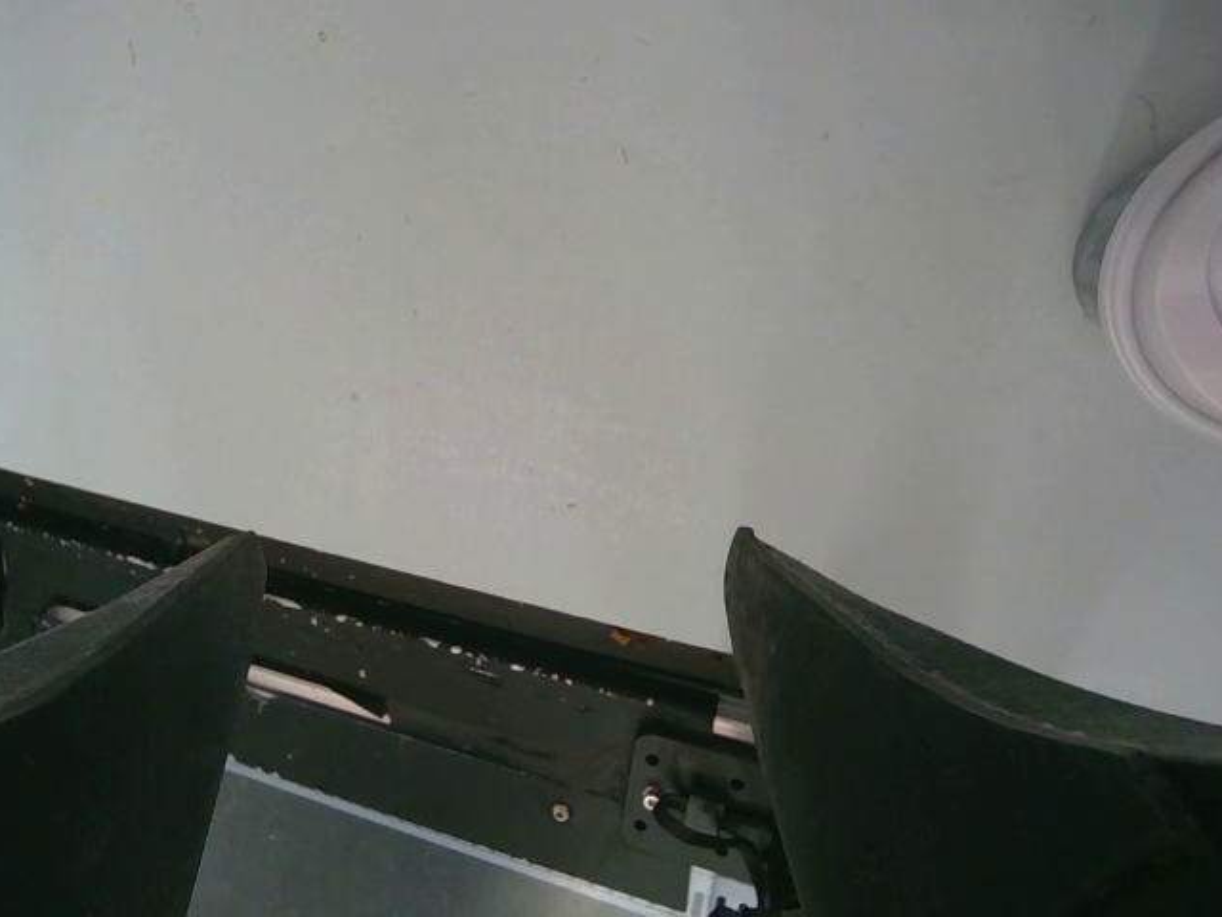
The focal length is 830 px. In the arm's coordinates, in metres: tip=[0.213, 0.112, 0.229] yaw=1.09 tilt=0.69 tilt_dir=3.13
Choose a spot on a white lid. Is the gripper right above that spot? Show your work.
White lid: at (1203, 253)
Where the gripper would land: (674, 362)
Gap right in the image ≈ 0.138 m
Gap up in the image ≈ 0.052 m
Image right, in the arm's axes = (cos(yaw), sin(yaw)) = (cos(1.09), sin(1.09)) = (0.462, 0.887)
Image up, in the arm's axes = (-sin(yaw), cos(yaw)) = (-0.887, 0.462)
Move = gap right · image right + gap up · image up = 0.138 · (0.462, 0.887) + 0.052 · (-0.887, 0.462) = (0.018, 0.146) m
Goal = tip + move = (0.213, 0.112) + (0.018, 0.146) = (0.231, 0.258) m
Distance to move = √(0.018² + 0.146²) = 0.147 m
Lined up (within 0.02 m)? 0.147 ≥ 0.02, so no
